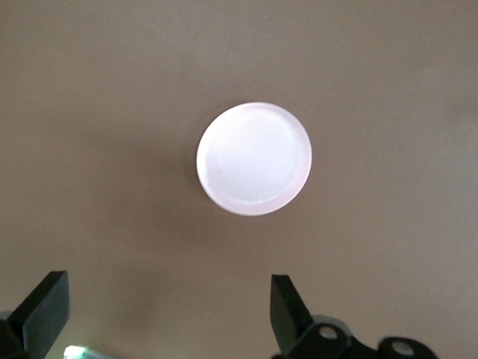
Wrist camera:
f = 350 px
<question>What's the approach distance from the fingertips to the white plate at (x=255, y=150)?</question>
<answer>404mm</answer>
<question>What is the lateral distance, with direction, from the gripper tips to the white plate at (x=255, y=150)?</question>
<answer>right 113mm</answer>
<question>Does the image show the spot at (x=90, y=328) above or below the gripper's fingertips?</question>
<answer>below</answer>
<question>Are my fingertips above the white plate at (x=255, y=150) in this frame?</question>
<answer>no</answer>
